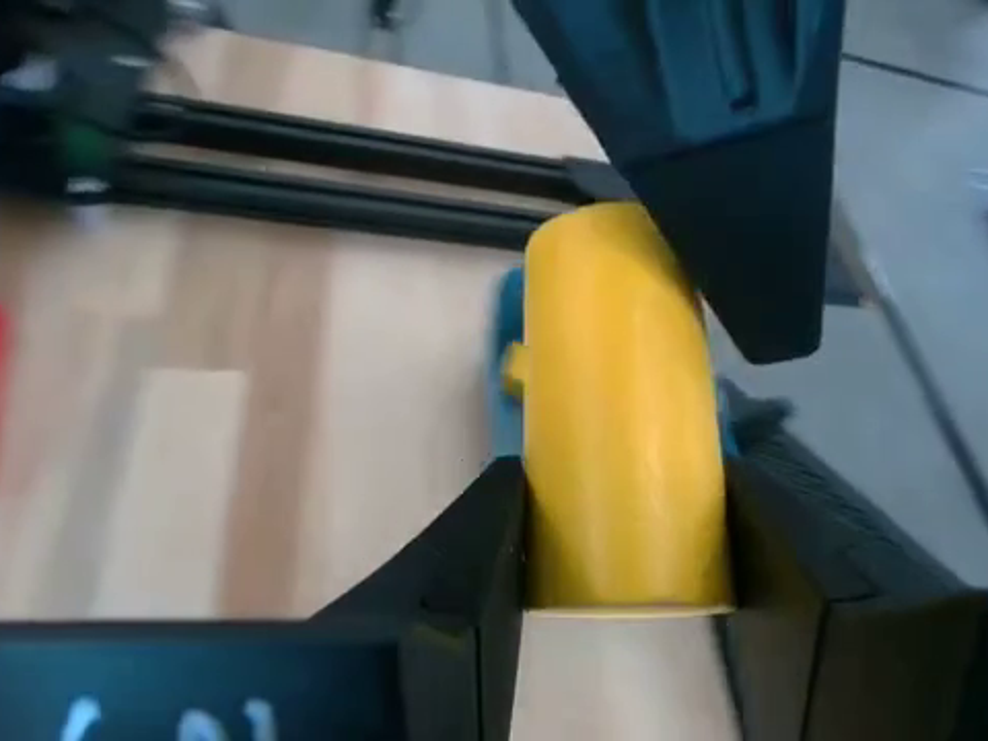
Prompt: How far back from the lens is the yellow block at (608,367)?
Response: Estimated at 98 mm.

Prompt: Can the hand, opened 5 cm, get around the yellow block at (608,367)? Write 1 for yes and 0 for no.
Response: 1

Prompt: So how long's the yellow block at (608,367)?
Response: 62 mm end to end.

